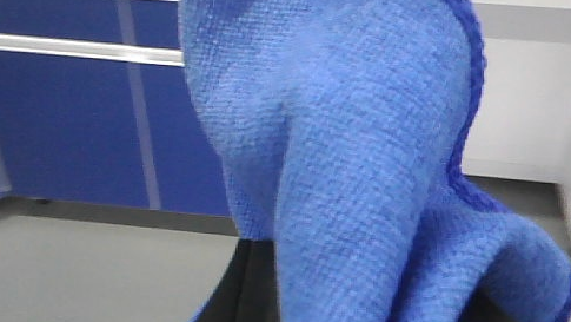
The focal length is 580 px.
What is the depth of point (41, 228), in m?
1.522
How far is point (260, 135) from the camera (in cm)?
10.5
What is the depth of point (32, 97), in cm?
132.6
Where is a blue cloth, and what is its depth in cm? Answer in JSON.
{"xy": [331, 45], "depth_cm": 10.0}
